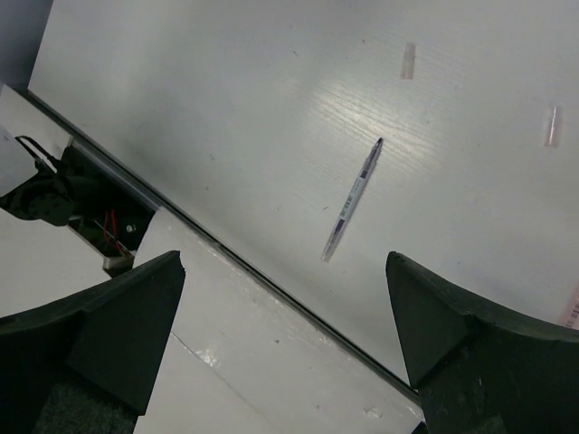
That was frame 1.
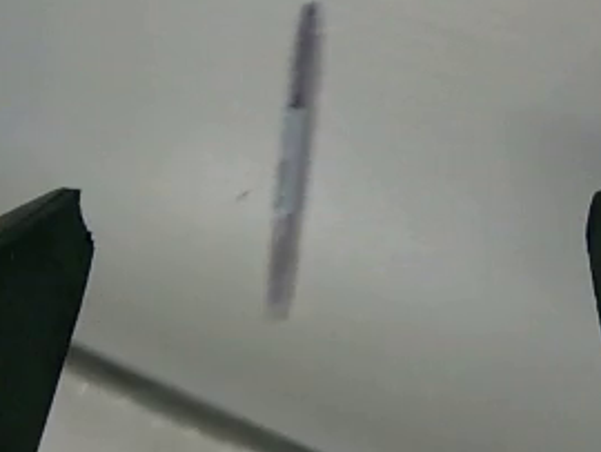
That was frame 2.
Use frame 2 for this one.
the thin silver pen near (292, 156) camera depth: 15 inches
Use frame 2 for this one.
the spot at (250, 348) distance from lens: 17 inches
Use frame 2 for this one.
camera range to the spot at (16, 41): 17 inches
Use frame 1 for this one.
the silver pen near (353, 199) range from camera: 15 inches
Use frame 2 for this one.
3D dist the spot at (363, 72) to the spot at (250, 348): 6 inches
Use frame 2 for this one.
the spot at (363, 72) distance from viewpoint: 14 inches
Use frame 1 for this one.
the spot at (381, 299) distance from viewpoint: 15 inches
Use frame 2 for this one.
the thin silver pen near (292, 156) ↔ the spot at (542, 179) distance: 4 inches
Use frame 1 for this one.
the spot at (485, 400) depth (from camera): 3 inches
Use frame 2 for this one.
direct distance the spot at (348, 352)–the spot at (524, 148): 5 inches
